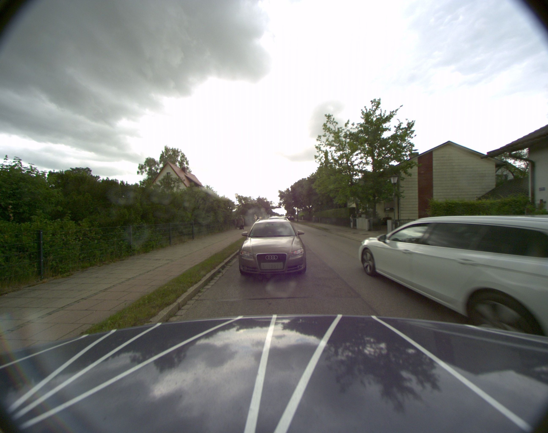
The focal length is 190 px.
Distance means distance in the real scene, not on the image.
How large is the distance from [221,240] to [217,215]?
4.47 m

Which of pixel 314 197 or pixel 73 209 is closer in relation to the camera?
pixel 73 209

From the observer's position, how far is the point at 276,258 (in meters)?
4.28

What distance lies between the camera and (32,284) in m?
4.01

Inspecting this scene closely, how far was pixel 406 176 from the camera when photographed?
19742 mm

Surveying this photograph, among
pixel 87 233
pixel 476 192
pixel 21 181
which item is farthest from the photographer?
pixel 476 192

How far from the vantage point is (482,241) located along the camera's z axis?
2327mm

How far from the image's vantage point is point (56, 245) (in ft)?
16.7

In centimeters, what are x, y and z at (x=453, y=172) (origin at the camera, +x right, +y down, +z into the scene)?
(1813, -471, 1958)

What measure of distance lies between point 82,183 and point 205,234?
7314mm

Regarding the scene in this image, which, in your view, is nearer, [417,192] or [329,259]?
[329,259]

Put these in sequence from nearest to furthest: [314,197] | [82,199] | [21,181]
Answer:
[21,181] → [82,199] → [314,197]

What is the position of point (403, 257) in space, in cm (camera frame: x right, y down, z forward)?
(229, 69, 345)

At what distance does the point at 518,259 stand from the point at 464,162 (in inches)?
986

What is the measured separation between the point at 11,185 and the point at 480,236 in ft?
30.3

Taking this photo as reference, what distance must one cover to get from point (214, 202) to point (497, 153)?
17.8 metres

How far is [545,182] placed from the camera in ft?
29.6

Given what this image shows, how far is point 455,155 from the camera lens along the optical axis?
19.5 meters

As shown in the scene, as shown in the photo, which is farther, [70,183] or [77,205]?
[70,183]

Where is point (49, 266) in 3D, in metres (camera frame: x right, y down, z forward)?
(-5.10, 1.08, 4.36)

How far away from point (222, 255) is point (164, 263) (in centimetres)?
200

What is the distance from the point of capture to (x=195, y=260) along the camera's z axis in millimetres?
6947

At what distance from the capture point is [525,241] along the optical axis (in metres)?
1.90
